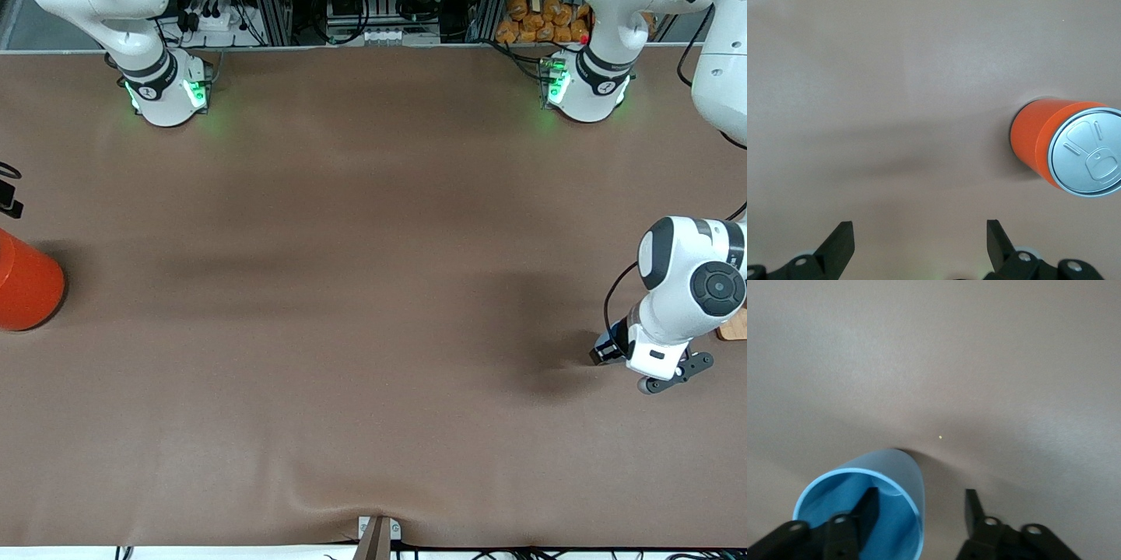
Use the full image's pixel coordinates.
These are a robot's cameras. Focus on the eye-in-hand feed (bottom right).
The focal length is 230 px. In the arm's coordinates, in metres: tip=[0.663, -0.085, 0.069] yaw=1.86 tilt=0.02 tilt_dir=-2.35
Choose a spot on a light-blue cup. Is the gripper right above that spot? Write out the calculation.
Light-blue cup: pixel (900, 471)
Spot straight below the gripper: (921, 507)
Offset right in the picture ≈ -0.013 m
Offset up in the picture ≈ 0.031 m
Picture right, in the arm's axes = (cos(yaw), sin(yaw)) = (cos(1.86), sin(1.86)) = (-0.285, 0.958)
Picture up, in the arm's axes = (-sin(yaw), cos(yaw)) = (-0.958, -0.285)
Move = offset right × picture right + offset up × picture up = -0.013 × (-0.285, 0.958) + 0.031 × (-0.958, -0.285) = (-0.026, -0.021) m
Goal = tip + move = (0.663, -0.085) + (-0.026, -0.021) = (0.637, -0.106) m
Length of the move = √((-0.026)² + (-0.021)²) = 0.033 m
Lined up (within 0.02 m)? 0.033 ≥ 0.02, so no
